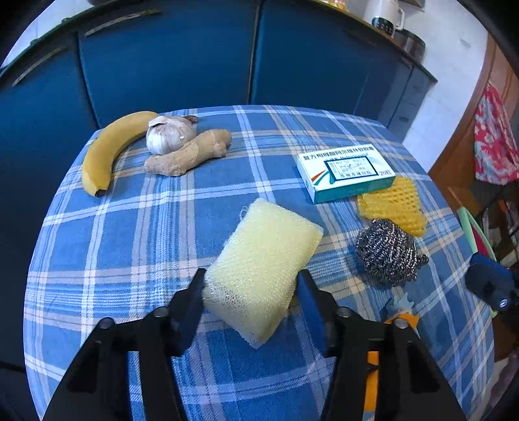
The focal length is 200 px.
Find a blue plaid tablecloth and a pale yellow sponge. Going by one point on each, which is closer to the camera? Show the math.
Blue plaid tablecloth: pixel (130, 227), depth ≈ 14.0 cm
Pale yellow sponge: pixel (263, 269), depth ≈ 10.7 cm
Comparison: 10.7 < 14.0
Closer to the camera: pale yellow sponge
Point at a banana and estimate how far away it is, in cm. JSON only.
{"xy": [107, 149], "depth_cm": 16.3}
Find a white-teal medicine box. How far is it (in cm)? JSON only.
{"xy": [345, 172], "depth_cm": 16.2}
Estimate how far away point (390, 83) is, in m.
0.570
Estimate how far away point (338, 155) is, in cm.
17.5
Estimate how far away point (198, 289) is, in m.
0.096
